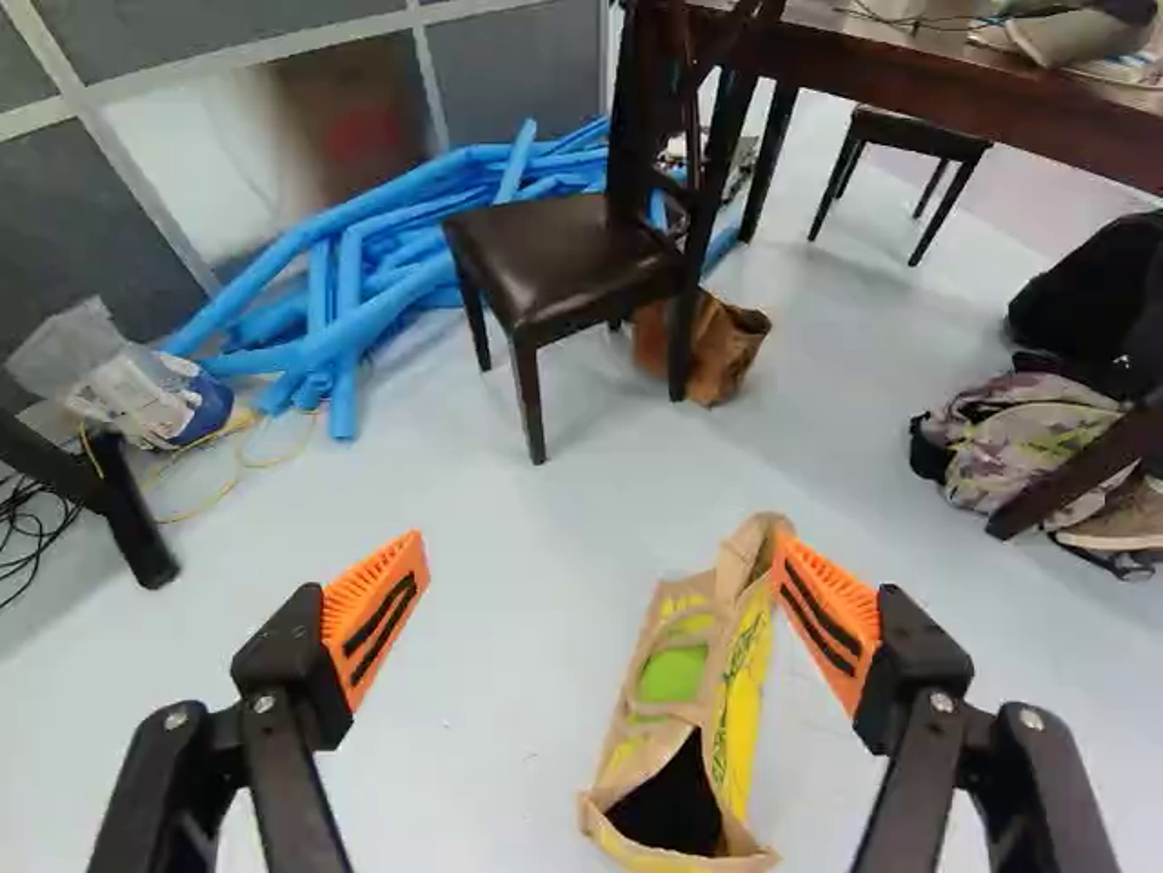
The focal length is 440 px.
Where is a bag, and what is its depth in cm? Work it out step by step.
Pixel: (1011, 428)
Opposite edges: (933, 479), (1074, 382)
Size in pixels = sqrt((1074 - 933)^2 + (479 - 382)^2) = 171 px
Real size ≈ 34.9 cm
Depth = focal length * real size / size in pixels = 440 * 34.9 / 171 = 89.8 cm
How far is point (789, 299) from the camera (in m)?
1.543
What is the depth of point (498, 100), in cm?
153.7
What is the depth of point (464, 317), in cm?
143.7
